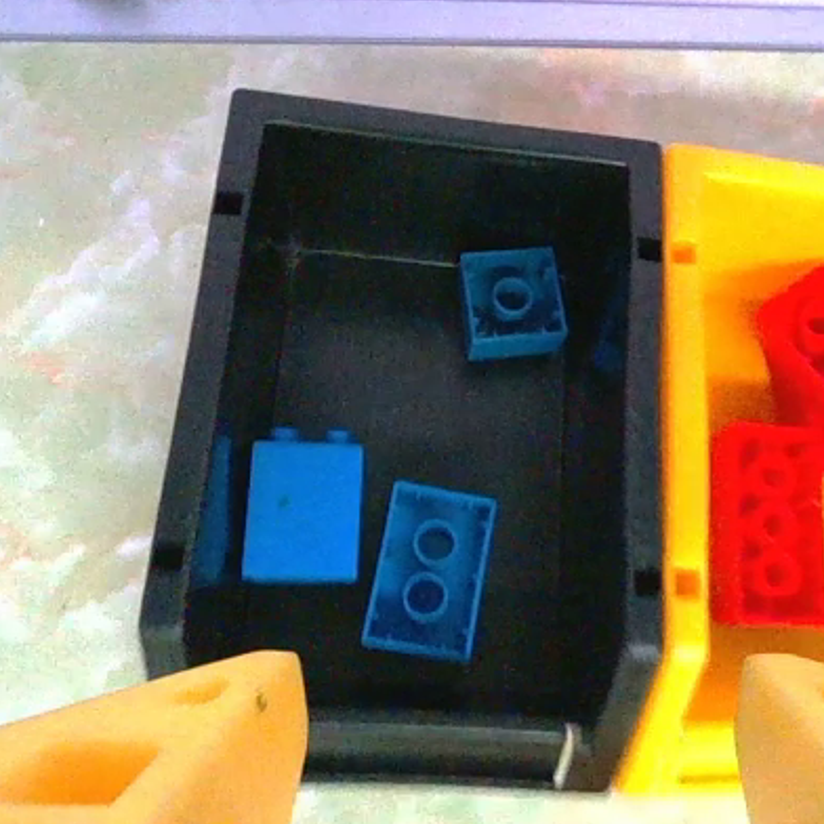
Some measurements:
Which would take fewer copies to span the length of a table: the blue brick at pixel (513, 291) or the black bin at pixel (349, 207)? the black bin
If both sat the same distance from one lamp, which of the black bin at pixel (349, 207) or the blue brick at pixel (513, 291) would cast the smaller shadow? the blue brick
